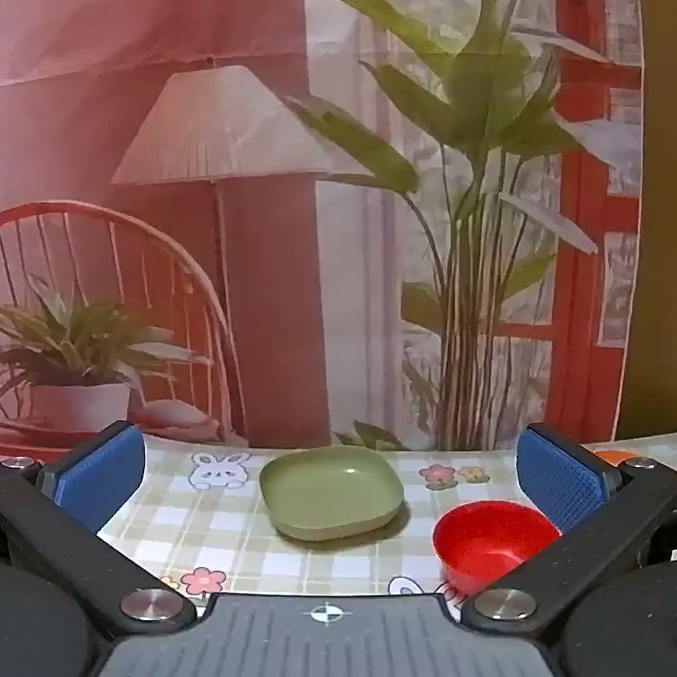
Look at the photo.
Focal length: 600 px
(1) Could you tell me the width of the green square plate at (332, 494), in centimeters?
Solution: 14.0
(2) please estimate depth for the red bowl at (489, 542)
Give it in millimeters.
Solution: 499
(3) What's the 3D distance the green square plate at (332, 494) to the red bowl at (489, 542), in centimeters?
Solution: 17.4
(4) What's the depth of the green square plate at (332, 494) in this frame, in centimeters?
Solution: 59.9
